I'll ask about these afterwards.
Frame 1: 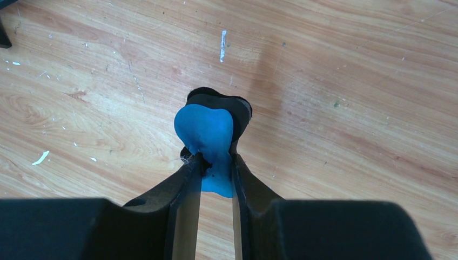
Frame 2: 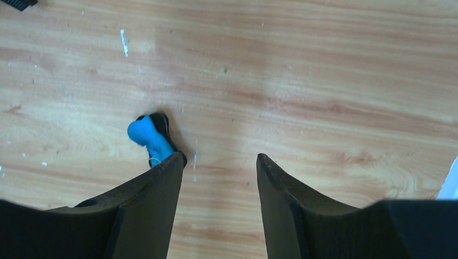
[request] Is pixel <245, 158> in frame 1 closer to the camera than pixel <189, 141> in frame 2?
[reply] Yes
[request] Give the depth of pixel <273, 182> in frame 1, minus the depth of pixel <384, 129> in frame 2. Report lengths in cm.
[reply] -3.5
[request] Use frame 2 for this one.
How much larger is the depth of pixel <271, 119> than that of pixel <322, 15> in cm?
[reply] 3.7
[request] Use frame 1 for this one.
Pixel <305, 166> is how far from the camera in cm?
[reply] 21.4
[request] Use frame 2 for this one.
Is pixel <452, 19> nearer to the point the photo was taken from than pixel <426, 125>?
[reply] Yes
